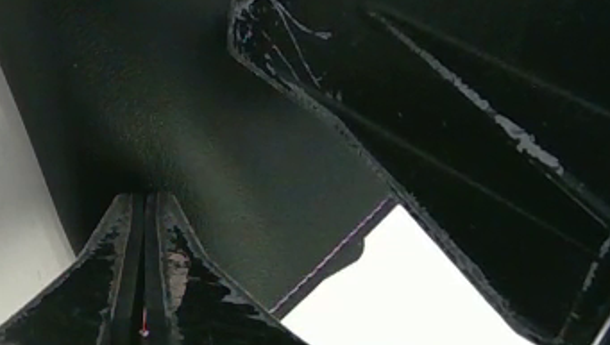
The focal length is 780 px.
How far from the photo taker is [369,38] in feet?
0.396

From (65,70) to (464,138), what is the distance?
72mm

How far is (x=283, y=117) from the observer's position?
171mm

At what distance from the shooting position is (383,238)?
21.1 centimetres

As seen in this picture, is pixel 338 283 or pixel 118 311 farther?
pixel 338 283

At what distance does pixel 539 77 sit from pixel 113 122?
79mm

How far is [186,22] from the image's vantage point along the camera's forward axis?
0.506 ft

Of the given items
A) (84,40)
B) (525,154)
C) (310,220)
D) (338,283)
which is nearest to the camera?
(525,154)

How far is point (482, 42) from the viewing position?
0.106m

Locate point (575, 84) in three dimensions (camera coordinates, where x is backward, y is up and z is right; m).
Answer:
(-0.098, 0.011, 0.031)

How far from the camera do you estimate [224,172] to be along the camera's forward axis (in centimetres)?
16.2

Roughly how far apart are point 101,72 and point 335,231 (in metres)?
0.067

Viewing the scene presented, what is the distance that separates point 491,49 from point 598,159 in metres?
0.019

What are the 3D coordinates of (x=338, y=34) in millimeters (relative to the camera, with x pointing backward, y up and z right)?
(-125, 22, 5)

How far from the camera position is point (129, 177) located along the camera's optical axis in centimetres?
14.9

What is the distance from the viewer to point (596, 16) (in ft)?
0.301

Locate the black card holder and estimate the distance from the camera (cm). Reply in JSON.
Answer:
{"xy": [144, 25], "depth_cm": 14.8}

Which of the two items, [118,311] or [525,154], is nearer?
[118,311]
